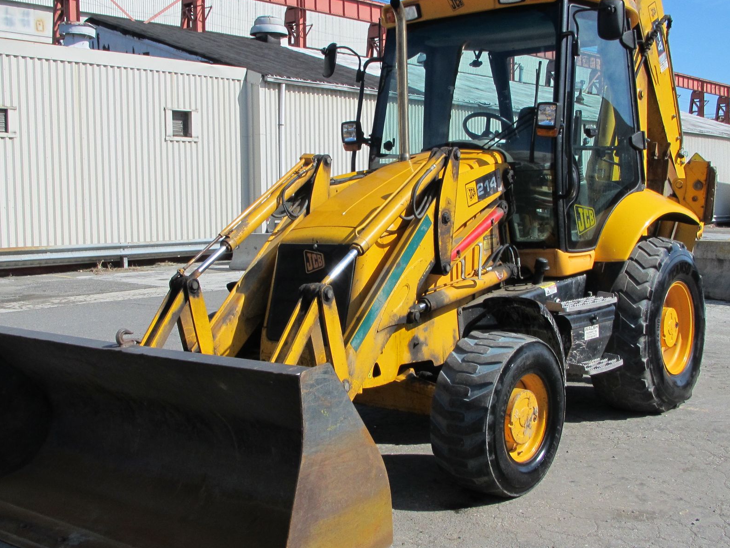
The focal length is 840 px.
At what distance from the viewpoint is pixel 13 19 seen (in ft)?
96.2

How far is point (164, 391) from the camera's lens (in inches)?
158

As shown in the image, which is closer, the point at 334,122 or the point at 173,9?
the point at 334,122

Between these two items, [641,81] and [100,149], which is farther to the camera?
[100,149]

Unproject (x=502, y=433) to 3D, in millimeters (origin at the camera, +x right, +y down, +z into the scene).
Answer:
(713, 827, 4341)

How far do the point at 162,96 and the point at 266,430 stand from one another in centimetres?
1383

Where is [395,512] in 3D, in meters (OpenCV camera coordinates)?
(0.16, 1.26, 4.43)

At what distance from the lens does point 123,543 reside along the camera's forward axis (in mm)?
3809

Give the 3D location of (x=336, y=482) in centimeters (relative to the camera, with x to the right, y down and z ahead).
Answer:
(-12, 86, 347)

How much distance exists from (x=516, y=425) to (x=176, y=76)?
1381cm

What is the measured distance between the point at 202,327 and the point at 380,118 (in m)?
2.38

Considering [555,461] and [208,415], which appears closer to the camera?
[208,415]

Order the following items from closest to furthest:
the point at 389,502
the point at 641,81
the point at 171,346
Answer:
the point at 389,502 < the point at 641,81 < the point at 171,346

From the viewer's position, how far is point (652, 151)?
7.00 m

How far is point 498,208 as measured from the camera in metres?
5.40

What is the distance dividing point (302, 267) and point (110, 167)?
12.2 metres

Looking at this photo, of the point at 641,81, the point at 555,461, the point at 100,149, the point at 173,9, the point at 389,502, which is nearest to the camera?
the point at 389,502

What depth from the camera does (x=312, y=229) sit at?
4.80 m

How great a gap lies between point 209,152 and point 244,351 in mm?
12903

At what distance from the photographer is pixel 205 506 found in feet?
12.8

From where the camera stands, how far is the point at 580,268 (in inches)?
225

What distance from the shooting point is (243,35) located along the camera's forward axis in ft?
113

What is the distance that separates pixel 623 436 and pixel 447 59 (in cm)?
291
